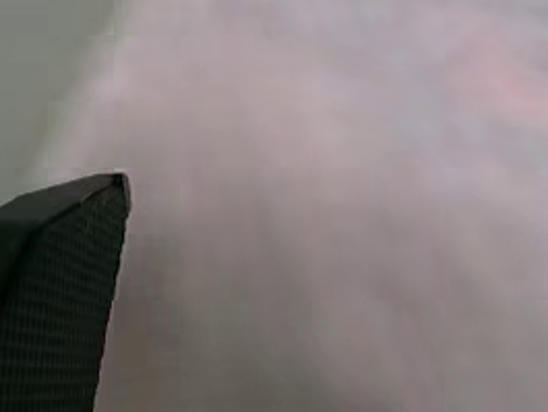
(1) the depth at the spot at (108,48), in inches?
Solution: Roughly 8 inches
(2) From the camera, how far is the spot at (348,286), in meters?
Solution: Roughly 0.17 meters
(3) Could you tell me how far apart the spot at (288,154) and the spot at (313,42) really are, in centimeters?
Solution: Roughly 4 centimeters
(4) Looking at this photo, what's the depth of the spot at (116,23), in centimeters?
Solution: Roughly 21 centimeters
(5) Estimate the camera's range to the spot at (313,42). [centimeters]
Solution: Roughly 21 centimeters
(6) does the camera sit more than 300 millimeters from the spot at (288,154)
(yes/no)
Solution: No
